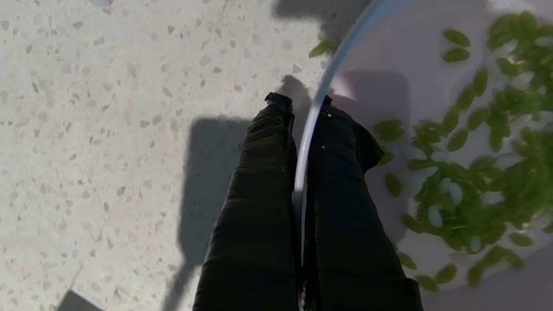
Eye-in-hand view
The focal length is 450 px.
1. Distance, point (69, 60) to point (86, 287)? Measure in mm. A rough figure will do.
87 millimeters.
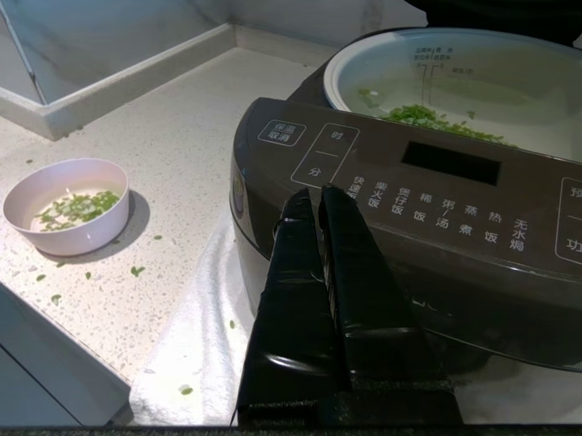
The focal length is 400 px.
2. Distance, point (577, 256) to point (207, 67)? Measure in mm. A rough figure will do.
698 millimeters.
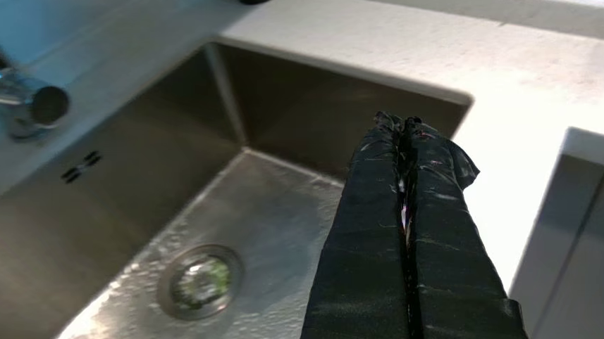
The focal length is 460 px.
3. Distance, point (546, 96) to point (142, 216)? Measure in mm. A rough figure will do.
554 millimeters.
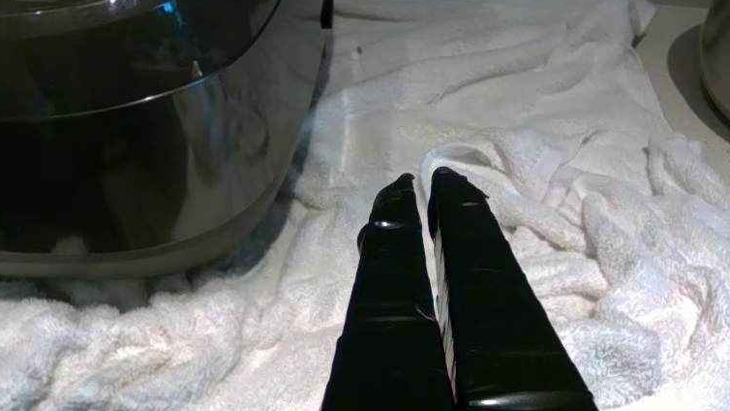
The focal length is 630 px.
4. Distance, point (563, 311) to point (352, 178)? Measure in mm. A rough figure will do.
173 millimeters.
